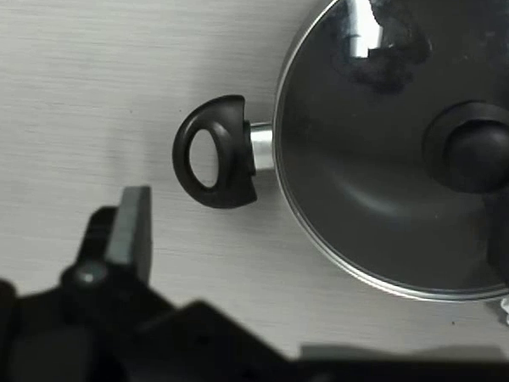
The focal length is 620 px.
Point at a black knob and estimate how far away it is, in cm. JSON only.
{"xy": [474, 148], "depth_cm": 37.0}
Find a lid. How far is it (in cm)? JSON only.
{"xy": [474, 81], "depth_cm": 39.3}
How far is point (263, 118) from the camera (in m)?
0.54
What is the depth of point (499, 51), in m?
0.39
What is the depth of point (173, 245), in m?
0.58
